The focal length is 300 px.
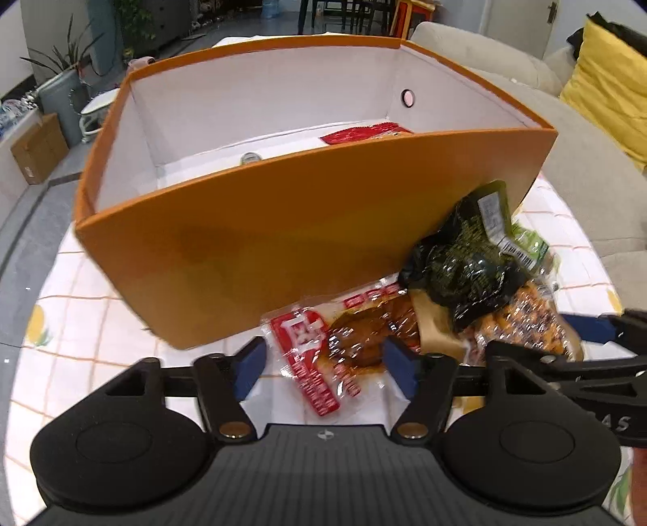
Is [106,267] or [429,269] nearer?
[106,267]

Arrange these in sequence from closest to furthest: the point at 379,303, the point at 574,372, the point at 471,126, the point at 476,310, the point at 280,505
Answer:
the point at 280,505, the point at 574,372, the point at 476,310, the point at 379,303, the point at 471,126

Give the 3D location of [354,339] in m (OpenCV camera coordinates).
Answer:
(0.016, 0.038, 0.167)

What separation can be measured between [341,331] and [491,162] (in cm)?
13.3

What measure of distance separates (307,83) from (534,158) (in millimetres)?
226

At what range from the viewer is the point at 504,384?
7.1cm

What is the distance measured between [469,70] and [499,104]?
0.149 ft

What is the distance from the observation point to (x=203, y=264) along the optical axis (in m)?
0.118

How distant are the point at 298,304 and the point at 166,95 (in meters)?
0.223

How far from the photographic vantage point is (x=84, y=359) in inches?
6.04

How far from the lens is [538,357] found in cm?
11.1

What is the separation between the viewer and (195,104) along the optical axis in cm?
23.6

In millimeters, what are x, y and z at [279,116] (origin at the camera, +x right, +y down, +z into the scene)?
(-49, -163, 288)

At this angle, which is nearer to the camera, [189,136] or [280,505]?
[280,505]

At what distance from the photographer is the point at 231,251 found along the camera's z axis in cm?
11.9

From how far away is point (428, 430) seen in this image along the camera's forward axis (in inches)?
2.30

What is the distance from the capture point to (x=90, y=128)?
1047 mm

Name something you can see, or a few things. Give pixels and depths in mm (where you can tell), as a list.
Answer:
- red packet (364,134)
- cardboard box (39,147)
- red-and-clear packet (316,356)
- yellow cushion (607,81)
- orange box (282,242): 129 mm
